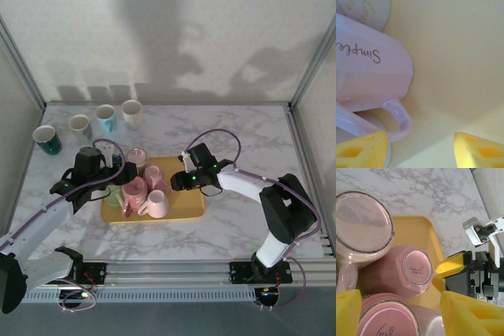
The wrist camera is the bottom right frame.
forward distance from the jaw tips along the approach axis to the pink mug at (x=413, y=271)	7.5 cm.
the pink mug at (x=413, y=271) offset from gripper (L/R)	Right: 1.4 cm.
